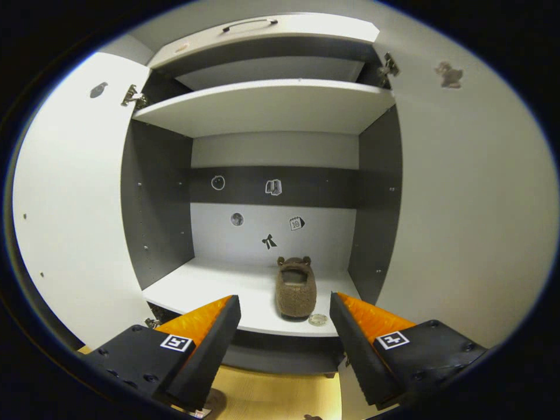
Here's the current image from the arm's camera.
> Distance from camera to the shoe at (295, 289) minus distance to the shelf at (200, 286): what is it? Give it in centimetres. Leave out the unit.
-9.9
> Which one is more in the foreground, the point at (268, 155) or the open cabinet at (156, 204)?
open cabinet at (156, 204)
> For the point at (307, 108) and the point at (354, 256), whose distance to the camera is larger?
point at (354, 256)
